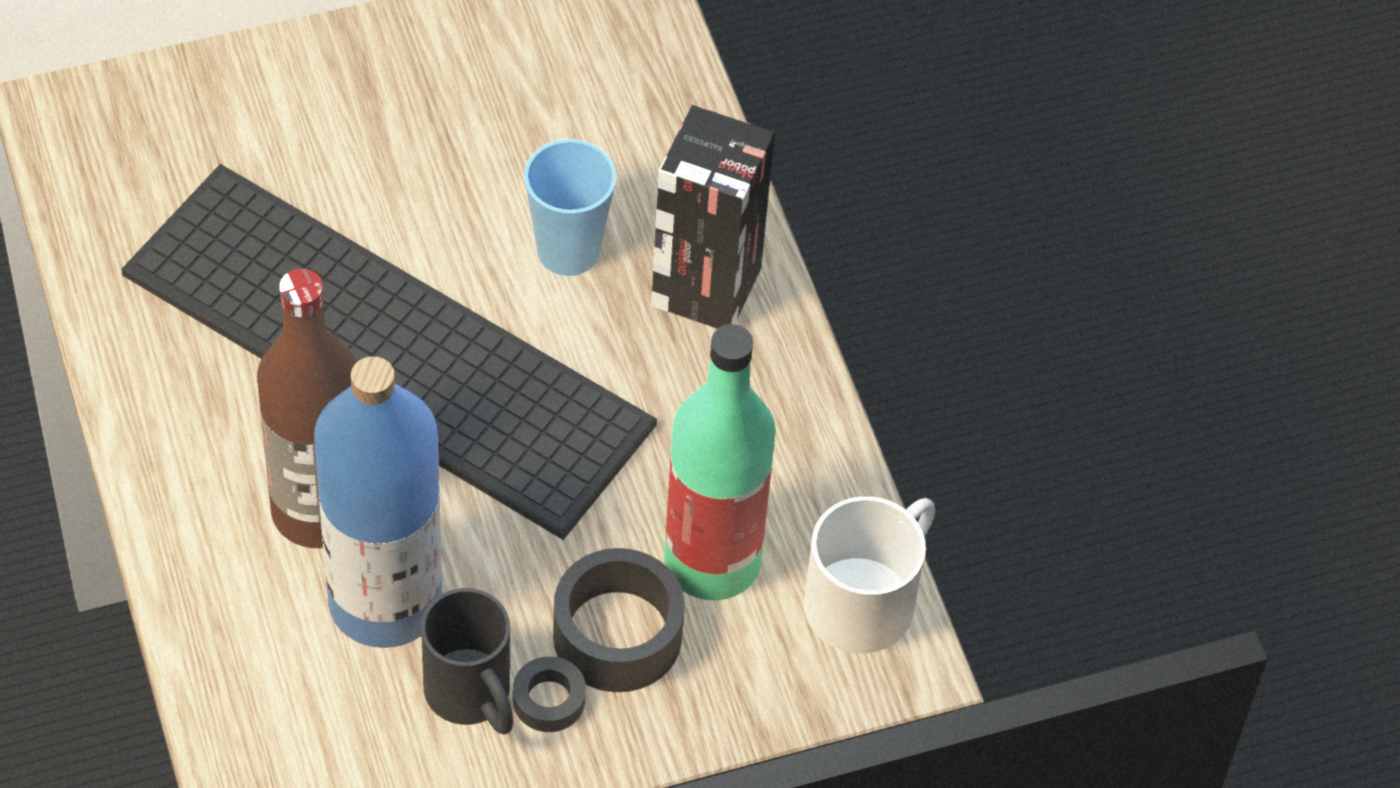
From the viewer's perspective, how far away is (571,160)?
2966 millimetres

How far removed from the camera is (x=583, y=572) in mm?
2795

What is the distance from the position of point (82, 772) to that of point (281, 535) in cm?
94.9

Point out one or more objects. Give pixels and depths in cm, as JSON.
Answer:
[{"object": "mug", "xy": [467, 659], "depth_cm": 280.0}]

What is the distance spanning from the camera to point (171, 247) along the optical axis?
2.981 m

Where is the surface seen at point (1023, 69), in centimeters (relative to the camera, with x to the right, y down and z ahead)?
(37.4, -37.5, 426.3)

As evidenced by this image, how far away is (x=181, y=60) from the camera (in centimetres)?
310.7

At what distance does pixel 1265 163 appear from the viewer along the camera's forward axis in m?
4.204

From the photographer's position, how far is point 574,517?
2862mm

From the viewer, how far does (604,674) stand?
9.098ft

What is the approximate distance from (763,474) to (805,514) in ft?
0.588

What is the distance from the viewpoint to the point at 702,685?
280.1 cm

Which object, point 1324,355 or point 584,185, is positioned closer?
point 584,185

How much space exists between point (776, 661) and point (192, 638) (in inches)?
17.52

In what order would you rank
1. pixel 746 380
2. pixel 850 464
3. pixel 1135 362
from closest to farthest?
pixel 746 380 → pixel 850 464 → pixel 1135 362

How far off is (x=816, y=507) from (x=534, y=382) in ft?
0.805

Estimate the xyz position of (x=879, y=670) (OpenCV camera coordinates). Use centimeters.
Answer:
(13.7, 21.1, 281.5)

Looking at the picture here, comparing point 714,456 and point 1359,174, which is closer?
point 714,456
